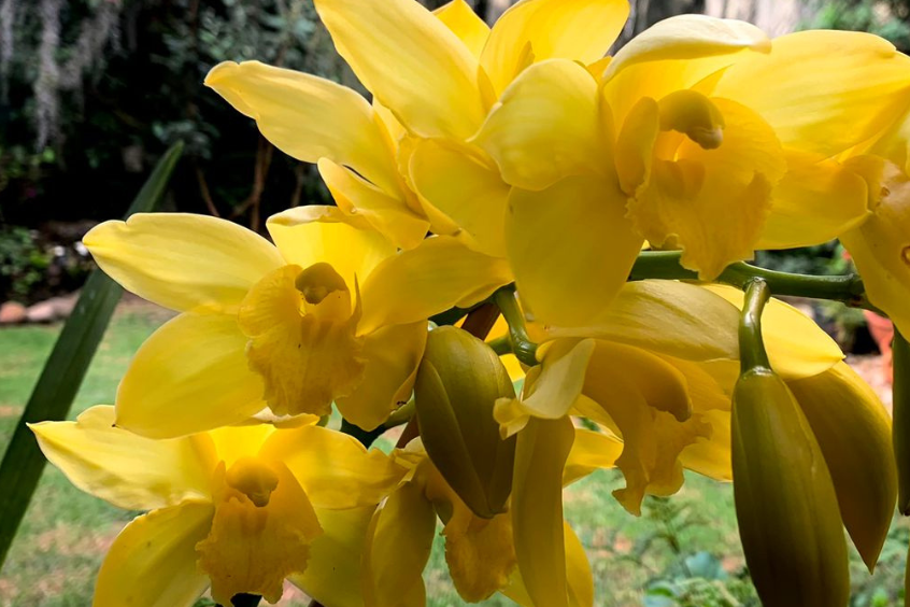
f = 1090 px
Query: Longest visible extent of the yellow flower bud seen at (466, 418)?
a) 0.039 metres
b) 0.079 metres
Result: a
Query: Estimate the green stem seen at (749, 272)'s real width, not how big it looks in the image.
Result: 0.005 metres
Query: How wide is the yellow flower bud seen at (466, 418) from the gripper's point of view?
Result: 0.020 metres
